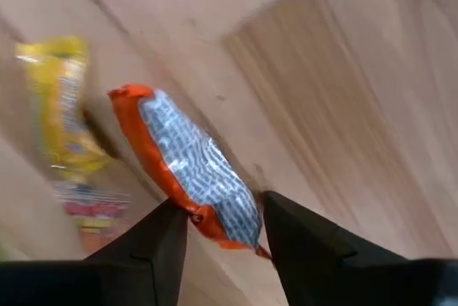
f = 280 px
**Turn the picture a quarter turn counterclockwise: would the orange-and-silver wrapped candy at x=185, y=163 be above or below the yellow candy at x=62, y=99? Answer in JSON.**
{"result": "above"}

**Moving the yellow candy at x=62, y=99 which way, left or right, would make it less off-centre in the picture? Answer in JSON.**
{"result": "right"}

